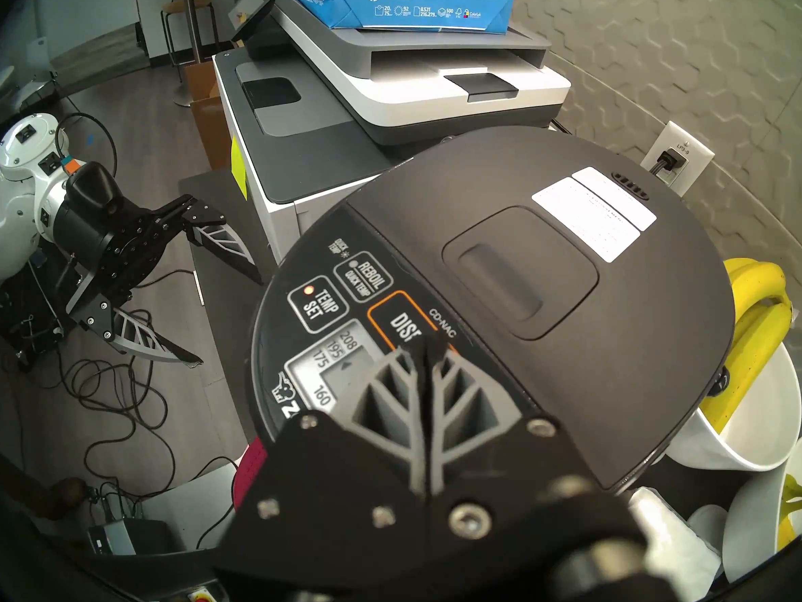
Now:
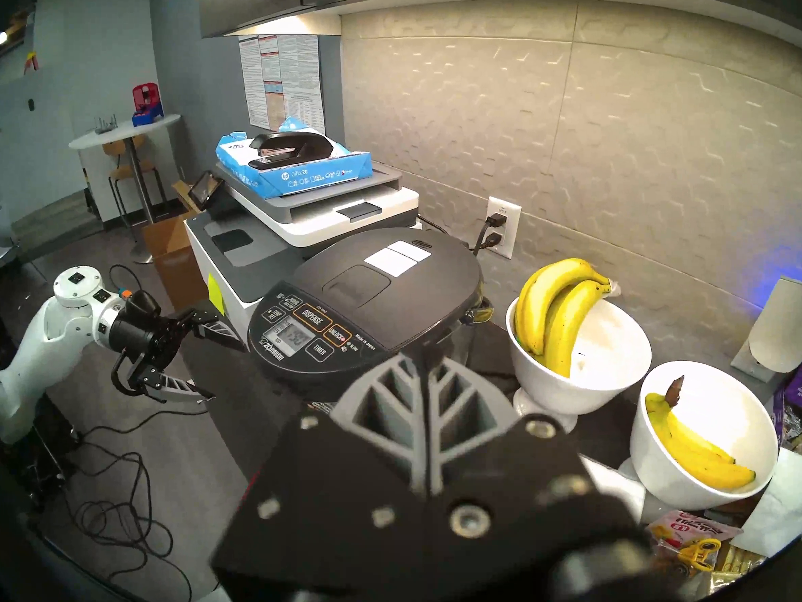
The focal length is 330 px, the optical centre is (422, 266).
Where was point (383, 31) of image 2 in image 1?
out of view
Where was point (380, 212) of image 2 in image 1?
[514, 95]
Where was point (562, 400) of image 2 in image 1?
[695, 456]
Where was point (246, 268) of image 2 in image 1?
[284, 141]
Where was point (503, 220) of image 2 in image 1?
[680, 163]
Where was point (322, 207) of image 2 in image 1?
[422, 64]
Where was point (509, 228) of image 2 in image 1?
[683, 177]
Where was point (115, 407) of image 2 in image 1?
hidden
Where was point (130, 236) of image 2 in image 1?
[175, 75]
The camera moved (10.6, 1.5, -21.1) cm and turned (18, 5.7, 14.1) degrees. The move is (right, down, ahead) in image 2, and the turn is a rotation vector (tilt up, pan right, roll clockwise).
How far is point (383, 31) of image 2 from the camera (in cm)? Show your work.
Same point in image 1: out of view, so can't triangulate
Depth: about 70.0 cm
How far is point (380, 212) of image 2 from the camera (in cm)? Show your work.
Same point in image 1: (514, 95)
Lens distortion: small
Without the rotation = (514, 95) rotated by (-18, -5.7, -14.1) degrees = (445, 201)
Parallax in x = 445 - 380 = 65 px
Pixels from centre = 445 - 422 = 23 px
Depth = (focal length * move right - pixels from centre * move ahead) / parallax = (330 * 10.6 - 23 * (-21.1)) / 65 = (3498 - (-485.3)) / 65 = 3983.3 / 65 = 61.3 cm
